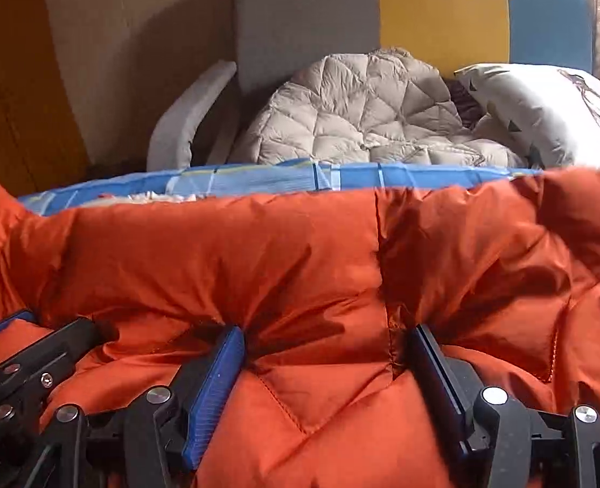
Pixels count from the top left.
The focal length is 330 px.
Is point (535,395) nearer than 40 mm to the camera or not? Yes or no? no
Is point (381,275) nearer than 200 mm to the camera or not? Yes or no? yes
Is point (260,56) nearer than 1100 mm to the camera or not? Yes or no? yes
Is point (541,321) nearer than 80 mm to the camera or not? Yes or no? no
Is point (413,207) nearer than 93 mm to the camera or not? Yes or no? no
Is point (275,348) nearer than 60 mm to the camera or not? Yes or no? no
